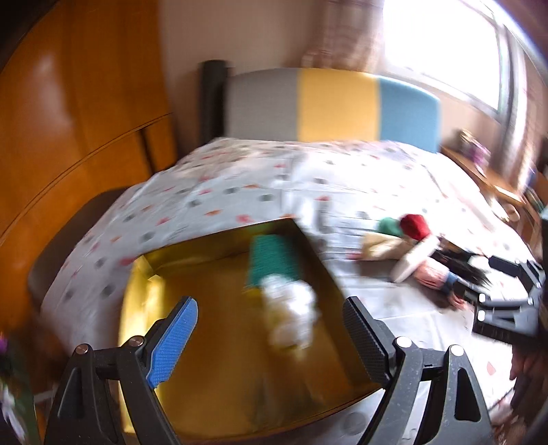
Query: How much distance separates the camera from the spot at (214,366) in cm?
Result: From the look of it, the spot at (214,366) is 21.7 centimeters from the camera.
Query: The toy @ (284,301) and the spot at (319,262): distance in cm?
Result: The distance from the toy @ (284,301) to the spot at (319,262) is 7.7 centimeters.
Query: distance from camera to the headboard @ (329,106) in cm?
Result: Looking through the camera, the headboard @ (329,106) is about 81.0 centimeters away.
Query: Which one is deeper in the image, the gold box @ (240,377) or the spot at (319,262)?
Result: Of the pair the spot at (319,262) and the gold box @ (240,377), the one farther out is the spot at (319,262).
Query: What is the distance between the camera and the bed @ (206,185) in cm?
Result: The bed @ (206,185) is at a depth of 54.9 centimeters.
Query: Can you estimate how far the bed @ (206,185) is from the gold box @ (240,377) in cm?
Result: In the real scene, the gold box @ (240,377) and the bed @ (206,185) are separated by 48.2 centimeters, point to point.
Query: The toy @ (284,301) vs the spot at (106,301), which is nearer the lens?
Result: Of the toy @ (284,301) and the spot at (106,301), the shallower in depth is the toy @ (284,301).
